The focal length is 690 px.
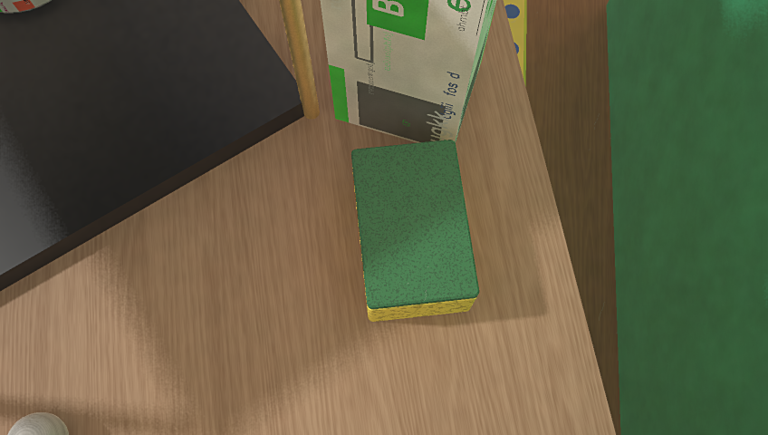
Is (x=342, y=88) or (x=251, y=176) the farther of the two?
(x=251, y=176)

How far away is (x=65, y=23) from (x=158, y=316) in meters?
0.193

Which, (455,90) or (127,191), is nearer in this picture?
(455,90)

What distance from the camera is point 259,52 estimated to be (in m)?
0.418

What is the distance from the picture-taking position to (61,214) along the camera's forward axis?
0.382 meters

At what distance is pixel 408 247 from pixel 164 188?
0.148 meters

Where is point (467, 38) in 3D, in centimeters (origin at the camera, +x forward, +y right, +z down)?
(30.5, 3.7, -7.9)

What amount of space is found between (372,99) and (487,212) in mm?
93

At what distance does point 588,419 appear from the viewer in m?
0.363

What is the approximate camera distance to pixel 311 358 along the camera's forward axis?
0.373 metres

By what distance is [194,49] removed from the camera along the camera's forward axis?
418 millimetres

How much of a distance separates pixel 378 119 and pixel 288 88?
57mm

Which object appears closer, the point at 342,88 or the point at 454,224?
the point at 454,224

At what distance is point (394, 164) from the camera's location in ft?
1.211

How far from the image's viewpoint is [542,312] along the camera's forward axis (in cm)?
38.2

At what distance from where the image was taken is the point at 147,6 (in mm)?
428

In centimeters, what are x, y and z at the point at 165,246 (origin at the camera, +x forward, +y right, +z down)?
(39.3, -12.5, 1.7)

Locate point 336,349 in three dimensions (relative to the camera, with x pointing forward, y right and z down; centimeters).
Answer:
(37.4, -2.6, 7.2)

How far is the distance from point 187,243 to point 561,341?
217 mm

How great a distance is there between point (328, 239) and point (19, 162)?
18.1 cm

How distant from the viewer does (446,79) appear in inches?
13.41
